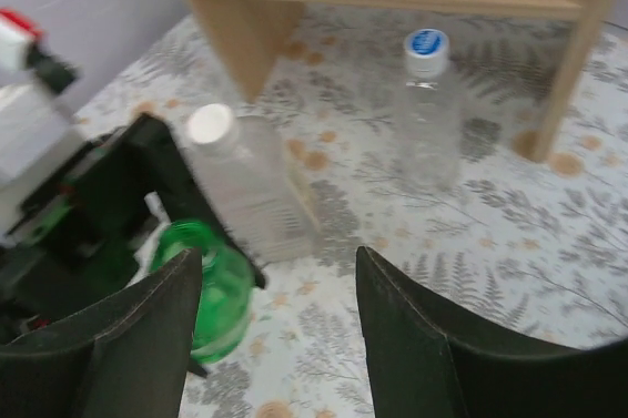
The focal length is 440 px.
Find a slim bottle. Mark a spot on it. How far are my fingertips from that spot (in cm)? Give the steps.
Where the fingertips would meet: at (278, 256), depth ≈ 14.9 cm
Slim bottle: at (428, 114), depth ≈ 37.1 cm
Forward = object depth − fingertip depth = 37.1 − 14.9 = 22.2 cm
Right of the fingertips ≈ 12.6 cm
Down from the fingertips ≈ -9.2 cm
Distance = √(forward² + right² + down²) = √(22.2² + 12.6² + (-9.2)²) = 27.1 cm
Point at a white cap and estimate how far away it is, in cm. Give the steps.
Location: (428, 44)
Edges: (426, 29), (426, 77)
Span in the image = 77 − 29 = 48 px
Real span ≈ 3.6 cm
Depth = focal length × real span / span in the image = 440 × 3.6 / 48 = 33.0 cm
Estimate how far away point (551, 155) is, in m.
0.477
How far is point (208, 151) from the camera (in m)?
0.343
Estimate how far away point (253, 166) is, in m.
0.361
